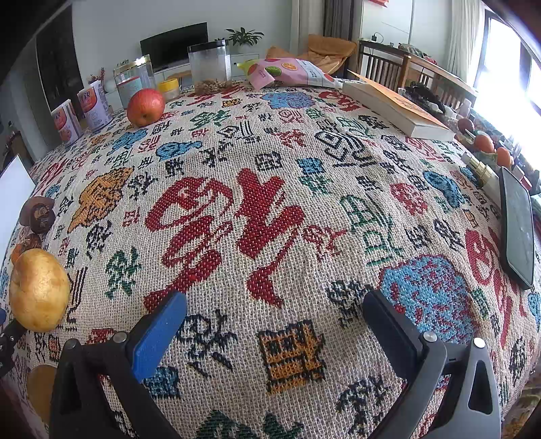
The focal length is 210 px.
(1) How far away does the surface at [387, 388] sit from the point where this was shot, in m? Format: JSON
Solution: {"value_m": 0.076}
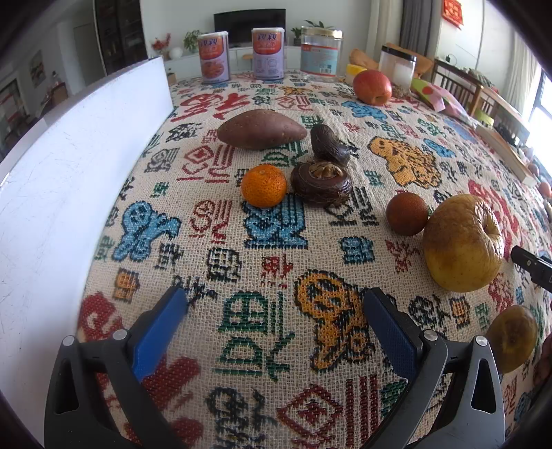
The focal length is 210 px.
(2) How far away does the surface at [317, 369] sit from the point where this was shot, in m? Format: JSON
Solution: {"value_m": 0.089}
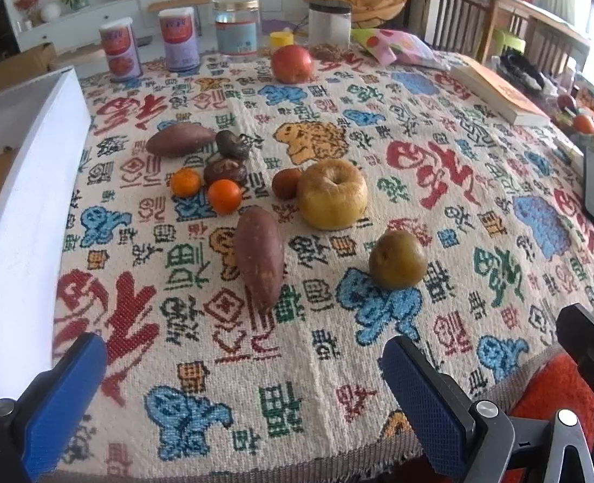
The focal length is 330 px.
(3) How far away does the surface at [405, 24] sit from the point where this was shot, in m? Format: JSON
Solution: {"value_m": 2.184}
